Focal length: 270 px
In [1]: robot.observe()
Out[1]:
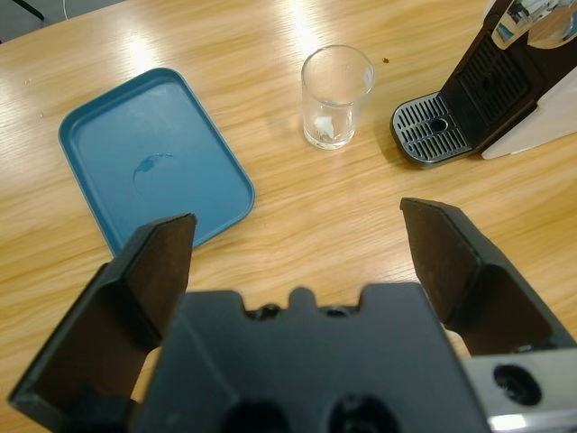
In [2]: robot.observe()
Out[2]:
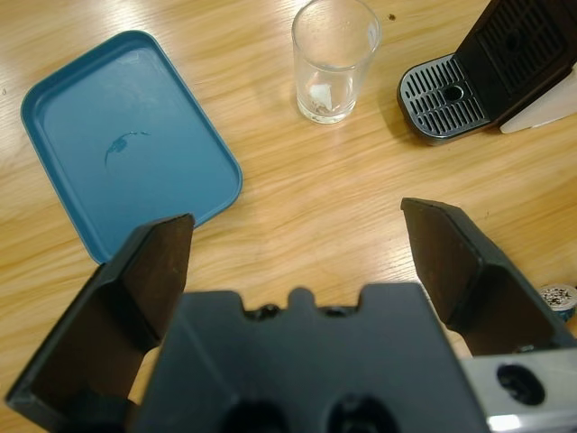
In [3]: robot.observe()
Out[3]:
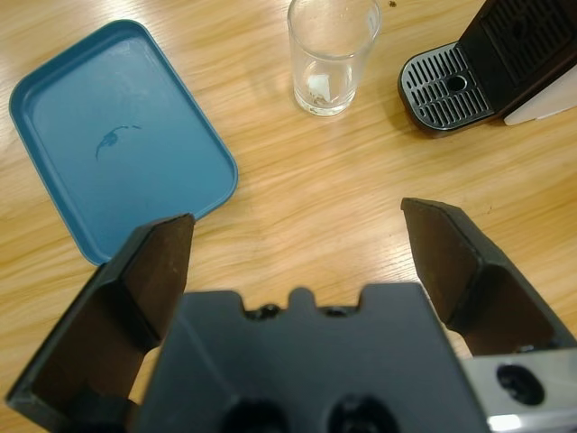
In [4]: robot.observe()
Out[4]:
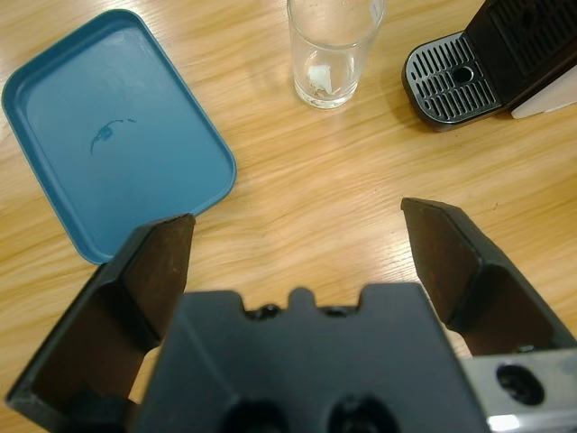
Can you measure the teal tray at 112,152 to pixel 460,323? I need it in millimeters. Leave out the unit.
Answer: 316
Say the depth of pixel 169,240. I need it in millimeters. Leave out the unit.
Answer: 95
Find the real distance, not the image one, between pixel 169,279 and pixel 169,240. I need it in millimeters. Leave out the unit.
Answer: 14
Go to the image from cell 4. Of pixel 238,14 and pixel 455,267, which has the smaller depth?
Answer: pixel 455,267
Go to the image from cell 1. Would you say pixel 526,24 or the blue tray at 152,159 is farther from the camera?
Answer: blue tray at 152,159
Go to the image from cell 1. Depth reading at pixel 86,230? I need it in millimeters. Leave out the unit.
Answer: 308
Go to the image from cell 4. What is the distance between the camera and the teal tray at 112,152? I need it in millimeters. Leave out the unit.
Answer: 266
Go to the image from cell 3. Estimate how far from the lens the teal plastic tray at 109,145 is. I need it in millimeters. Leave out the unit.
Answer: 275
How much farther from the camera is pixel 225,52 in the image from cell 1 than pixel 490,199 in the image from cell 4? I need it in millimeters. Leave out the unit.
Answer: 105
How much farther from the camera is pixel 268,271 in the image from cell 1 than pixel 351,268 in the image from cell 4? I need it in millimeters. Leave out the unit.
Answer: 43
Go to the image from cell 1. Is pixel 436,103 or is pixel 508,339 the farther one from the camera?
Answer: pixel 436,103
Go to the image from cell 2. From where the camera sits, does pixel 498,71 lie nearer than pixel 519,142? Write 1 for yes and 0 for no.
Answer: 1
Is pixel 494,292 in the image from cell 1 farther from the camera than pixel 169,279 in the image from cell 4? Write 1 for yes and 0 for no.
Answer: 0
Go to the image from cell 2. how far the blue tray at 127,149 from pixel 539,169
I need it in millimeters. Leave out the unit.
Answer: 442
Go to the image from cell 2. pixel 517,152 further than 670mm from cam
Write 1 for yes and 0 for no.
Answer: 0
